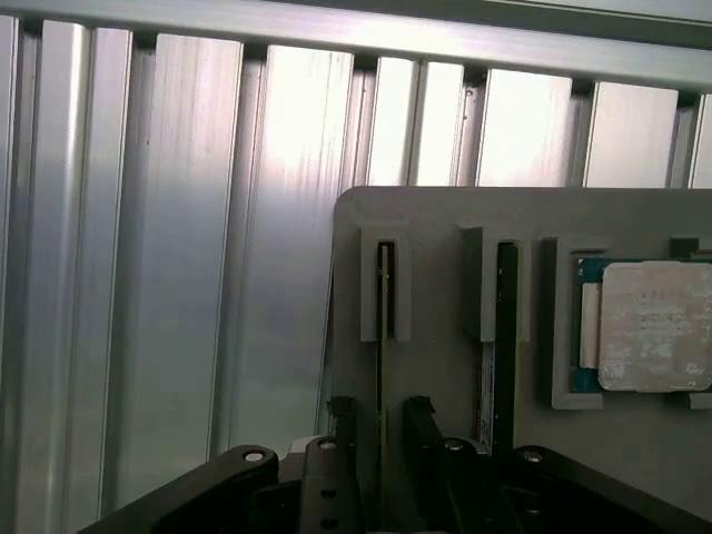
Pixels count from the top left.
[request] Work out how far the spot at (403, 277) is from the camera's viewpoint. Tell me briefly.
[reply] Close to 5.2 inches.
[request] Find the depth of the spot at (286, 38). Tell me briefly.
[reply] Depth: 6.1 inches.
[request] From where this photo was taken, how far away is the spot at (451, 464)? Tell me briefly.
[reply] Maybe 3.8 inches.
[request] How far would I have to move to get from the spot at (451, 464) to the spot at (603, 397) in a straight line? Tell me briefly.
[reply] About 3.6 inches.
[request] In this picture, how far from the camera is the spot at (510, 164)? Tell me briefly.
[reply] That's 6.2 inches.
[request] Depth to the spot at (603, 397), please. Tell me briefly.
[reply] Somewhere near 6.2 inches.
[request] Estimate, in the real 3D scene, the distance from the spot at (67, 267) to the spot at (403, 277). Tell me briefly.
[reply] Estimated: 4.8 inches.
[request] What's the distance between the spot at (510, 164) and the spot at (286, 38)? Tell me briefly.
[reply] Looks like 3.6 inches.
